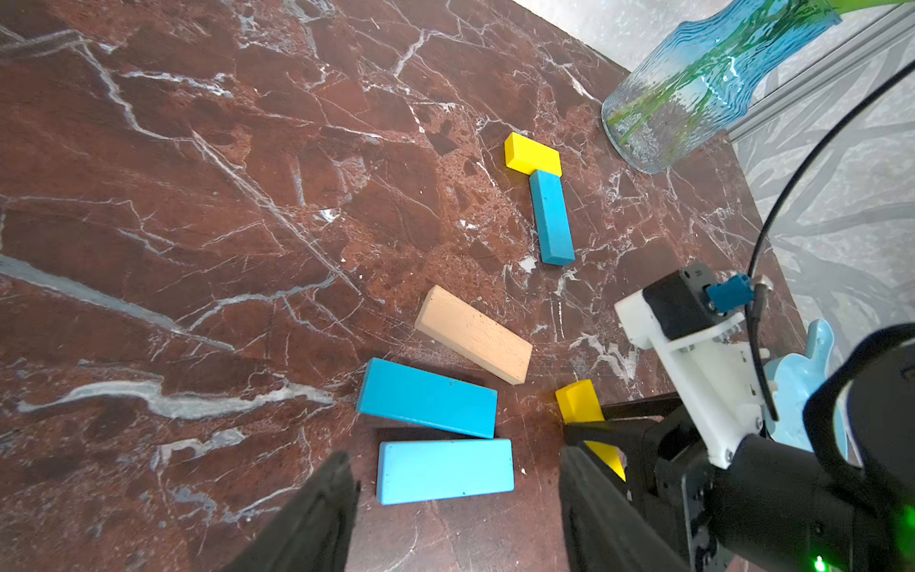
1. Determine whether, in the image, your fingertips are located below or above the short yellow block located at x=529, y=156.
below
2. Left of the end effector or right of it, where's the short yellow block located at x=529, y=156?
right
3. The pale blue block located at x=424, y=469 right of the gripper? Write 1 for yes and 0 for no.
0
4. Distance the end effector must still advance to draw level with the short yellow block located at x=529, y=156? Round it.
28 cm
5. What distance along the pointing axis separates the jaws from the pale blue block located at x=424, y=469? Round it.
6 cm
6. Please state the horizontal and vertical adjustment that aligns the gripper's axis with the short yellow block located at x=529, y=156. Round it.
right by 7 cm; up by 5 cm
